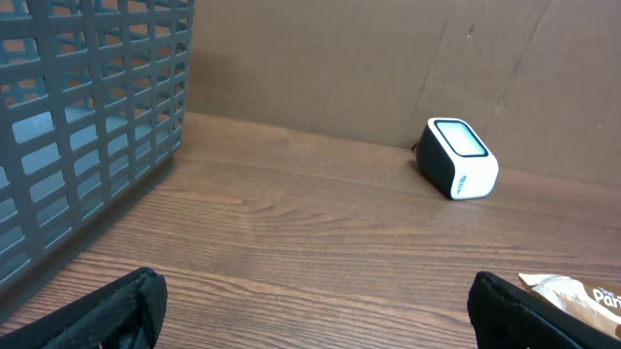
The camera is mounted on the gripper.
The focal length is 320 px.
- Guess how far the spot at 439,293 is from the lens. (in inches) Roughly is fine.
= 13
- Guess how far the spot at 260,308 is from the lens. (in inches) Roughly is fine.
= 11
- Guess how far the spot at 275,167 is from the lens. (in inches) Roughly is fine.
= 19
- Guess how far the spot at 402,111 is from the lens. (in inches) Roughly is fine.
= 24
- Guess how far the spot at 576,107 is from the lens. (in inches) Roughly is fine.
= 22
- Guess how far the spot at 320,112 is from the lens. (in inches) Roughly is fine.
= 24
